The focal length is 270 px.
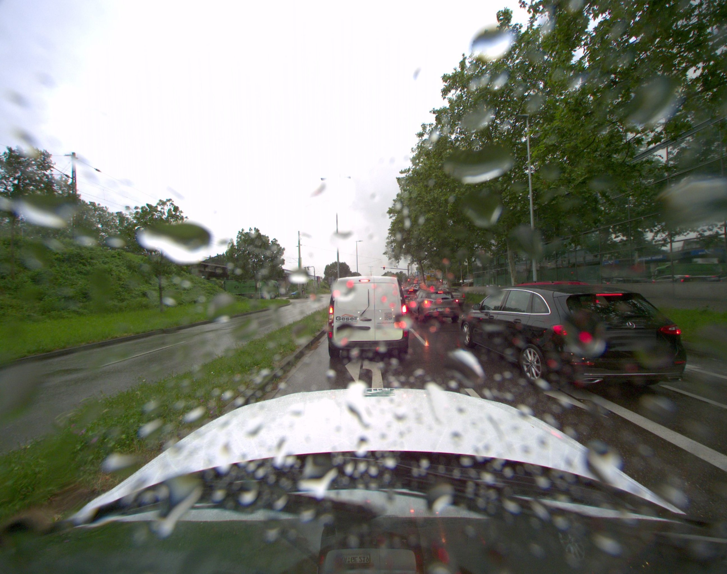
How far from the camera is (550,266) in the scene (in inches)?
1679

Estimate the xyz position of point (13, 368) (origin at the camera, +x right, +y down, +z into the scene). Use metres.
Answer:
(-9.35, 2.16, 7.17)

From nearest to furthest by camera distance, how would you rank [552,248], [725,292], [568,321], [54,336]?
[568,321]
[54,336]
[725,292]
[552,248]

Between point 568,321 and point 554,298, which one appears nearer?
point 568,321

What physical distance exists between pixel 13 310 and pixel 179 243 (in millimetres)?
7629

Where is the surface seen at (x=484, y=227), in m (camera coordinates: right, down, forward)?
(8.49, -4.22, 19.96)

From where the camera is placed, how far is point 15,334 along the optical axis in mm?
9621

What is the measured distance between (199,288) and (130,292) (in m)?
9.38

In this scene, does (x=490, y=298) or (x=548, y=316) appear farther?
(x=490, y=298)

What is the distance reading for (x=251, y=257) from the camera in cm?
3259

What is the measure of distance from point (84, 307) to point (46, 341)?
387 inches

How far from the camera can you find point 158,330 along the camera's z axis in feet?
40.3

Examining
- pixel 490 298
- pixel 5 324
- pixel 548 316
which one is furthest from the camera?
pixel 5 324

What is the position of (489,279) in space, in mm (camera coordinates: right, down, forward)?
(18990, -915, 42566)

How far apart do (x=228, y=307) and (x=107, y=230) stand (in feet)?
219

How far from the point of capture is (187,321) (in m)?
14.8

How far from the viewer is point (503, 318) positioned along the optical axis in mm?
5105

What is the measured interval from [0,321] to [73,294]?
4.05 m

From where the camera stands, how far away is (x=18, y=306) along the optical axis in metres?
13.6

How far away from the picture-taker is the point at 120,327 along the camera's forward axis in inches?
452

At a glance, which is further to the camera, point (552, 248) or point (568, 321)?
point (552, 248)

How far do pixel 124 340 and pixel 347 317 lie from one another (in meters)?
10.4

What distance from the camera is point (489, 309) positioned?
5865mm
